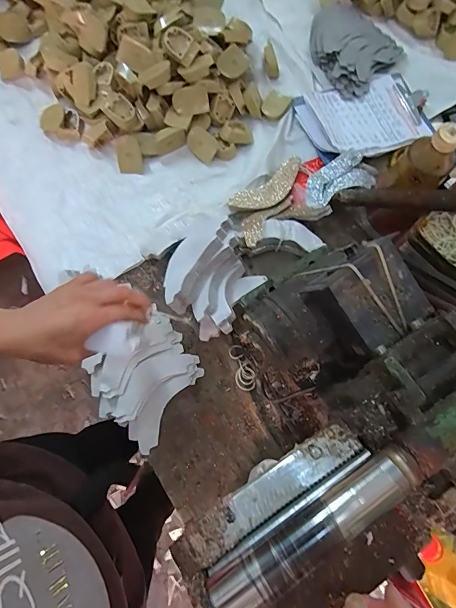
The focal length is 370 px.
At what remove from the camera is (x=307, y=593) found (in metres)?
0.287

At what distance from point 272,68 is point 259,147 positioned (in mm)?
165

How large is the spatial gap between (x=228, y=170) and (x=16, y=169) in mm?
360

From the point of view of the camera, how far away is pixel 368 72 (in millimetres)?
687

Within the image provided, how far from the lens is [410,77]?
69.4 centimetres

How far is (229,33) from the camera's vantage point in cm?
63.5

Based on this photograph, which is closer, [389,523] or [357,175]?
[389,523]

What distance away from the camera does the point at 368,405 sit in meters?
0.324

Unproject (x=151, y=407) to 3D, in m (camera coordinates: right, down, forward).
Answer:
(-0.108, 0.149, 0.525)

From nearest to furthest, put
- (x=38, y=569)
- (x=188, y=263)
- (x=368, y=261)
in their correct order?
(x=38, y=569) → (x=368, y=261) → (x=188, y=263)

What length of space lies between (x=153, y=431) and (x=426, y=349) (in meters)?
0.368

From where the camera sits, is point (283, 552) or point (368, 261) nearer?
point (283, 552)

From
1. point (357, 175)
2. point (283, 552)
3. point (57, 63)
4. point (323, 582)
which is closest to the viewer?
point (283, 552)

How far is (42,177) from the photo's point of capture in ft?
2.098

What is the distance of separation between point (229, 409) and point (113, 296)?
25.3 cm

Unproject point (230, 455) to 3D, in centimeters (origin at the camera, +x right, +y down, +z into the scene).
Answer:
(0.4, 21.4, 51.5)

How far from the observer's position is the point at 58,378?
47.35 inches

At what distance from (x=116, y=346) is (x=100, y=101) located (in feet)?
1.509

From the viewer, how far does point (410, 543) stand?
296 millimetres

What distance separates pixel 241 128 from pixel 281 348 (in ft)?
1.401

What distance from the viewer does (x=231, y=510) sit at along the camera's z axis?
1.011 feet

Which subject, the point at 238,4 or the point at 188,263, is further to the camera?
the point at 238,4

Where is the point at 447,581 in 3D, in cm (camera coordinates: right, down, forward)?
(42.8, 54.0, 69.3)
